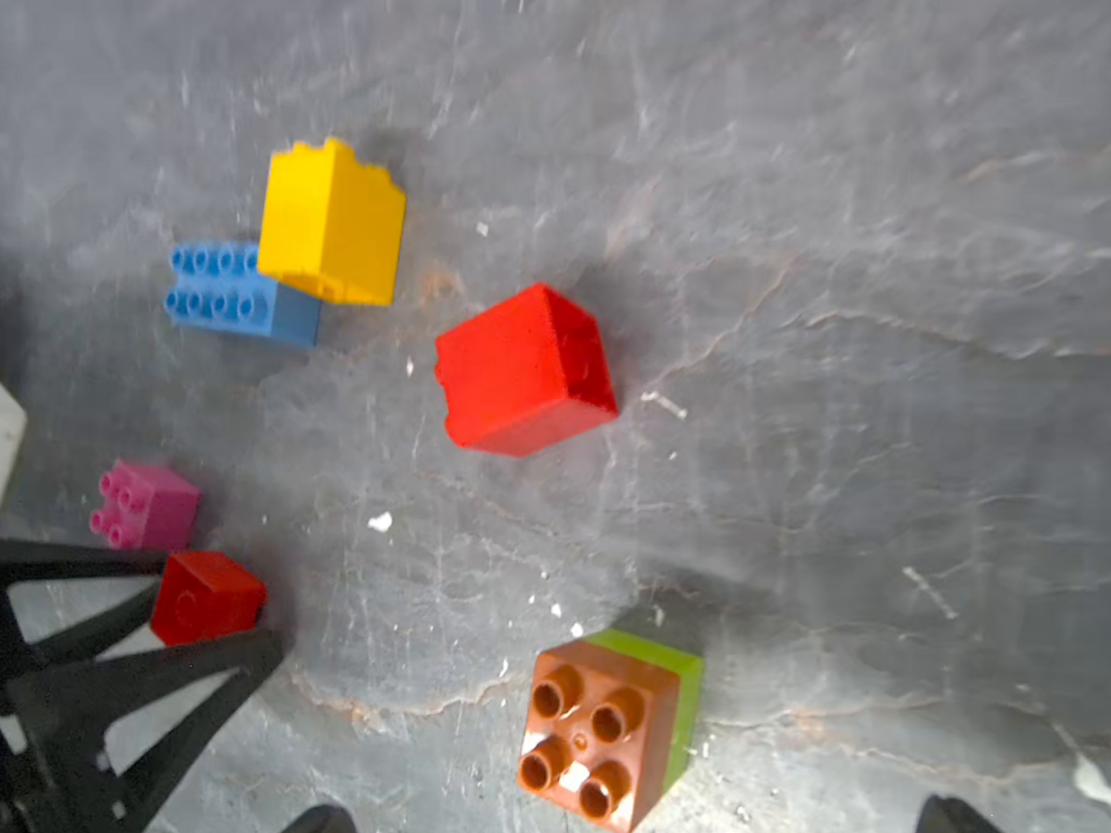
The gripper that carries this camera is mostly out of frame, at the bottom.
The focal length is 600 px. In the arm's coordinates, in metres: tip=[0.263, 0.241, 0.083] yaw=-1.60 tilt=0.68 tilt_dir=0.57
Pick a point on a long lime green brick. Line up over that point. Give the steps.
Long lime green brick: at (650, 654)
Where the gripper would land: (755, 713)
Offset right in the picture: about -0.025 m
Offset up in the picture: about 0.014 m
Picture right, in the arm's axes = (cos(yaw), sin(yaw)) = (cos(-1.60), sin(-1.60)) = (-0.029, -1.000)
Picture up, in the arm's axes = (-sin(yaw), cos(yaw)) = (1.000, -0.029)
Move = offset right * picture right + offset up * picture up = -0.025 * (-0.029, -1.000) + 0.014 * (1.000, -0.029) = (0.015, 0.025) m
Goal = tip + move = (0.263, 0.241) + (0.015, 0.025) = (0.278, 0.266) m
Length of the move = sqrt(0.015^2 + 0.025^2) = 0.029 m
Lined up before moving (within 0.02 m)? 0.029 >= 0.02, so no
